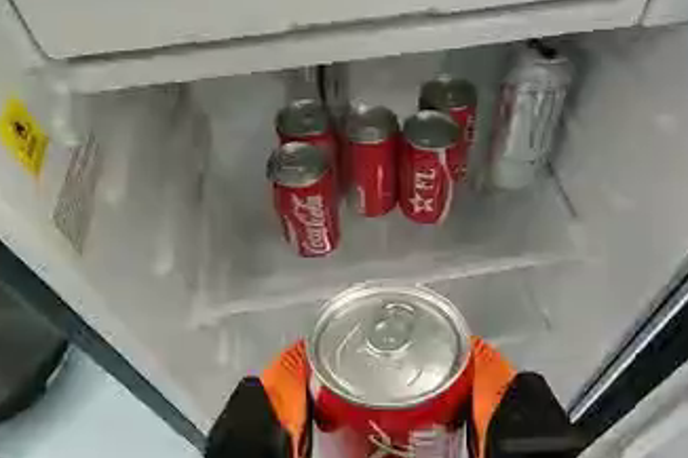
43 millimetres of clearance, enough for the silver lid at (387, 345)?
No.
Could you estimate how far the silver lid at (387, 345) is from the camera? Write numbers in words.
One hundred seventy millimetres.
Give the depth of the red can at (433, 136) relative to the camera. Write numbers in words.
Four hundred twenty-seven millimetres.
